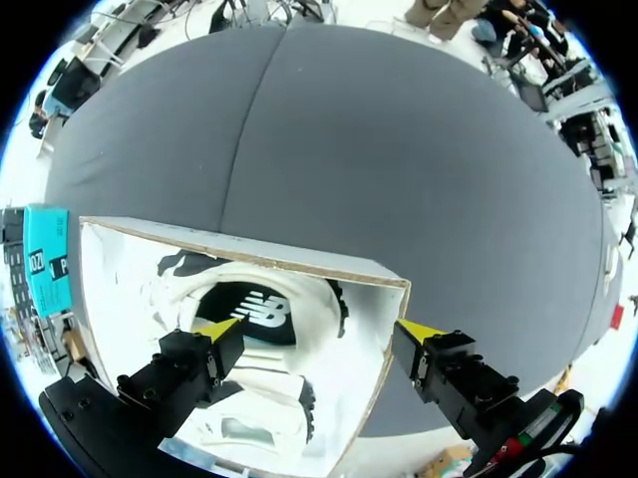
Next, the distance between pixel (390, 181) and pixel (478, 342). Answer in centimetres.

26.9

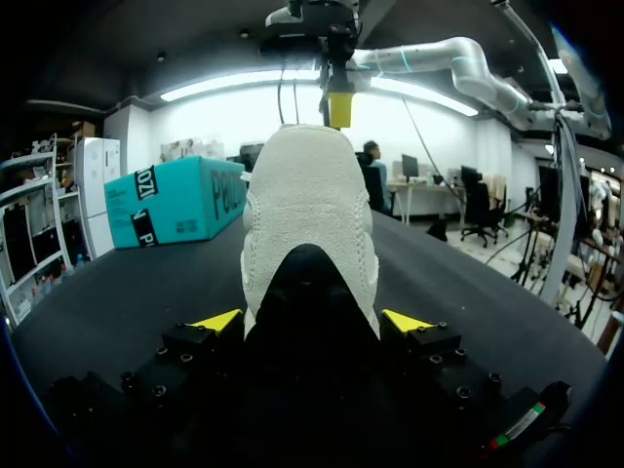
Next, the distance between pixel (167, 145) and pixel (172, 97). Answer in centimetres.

89.7

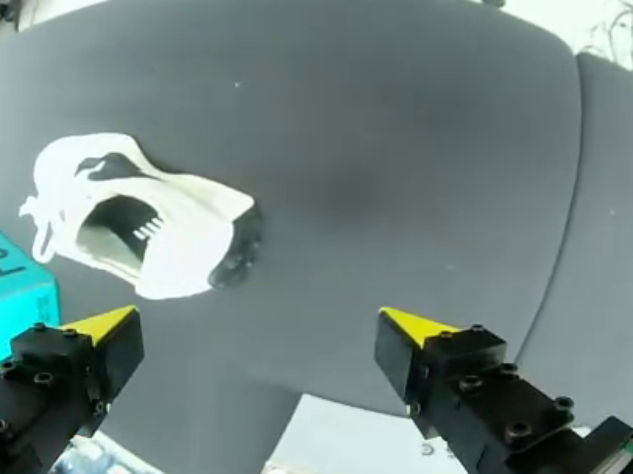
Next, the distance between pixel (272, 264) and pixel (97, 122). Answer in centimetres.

26.6

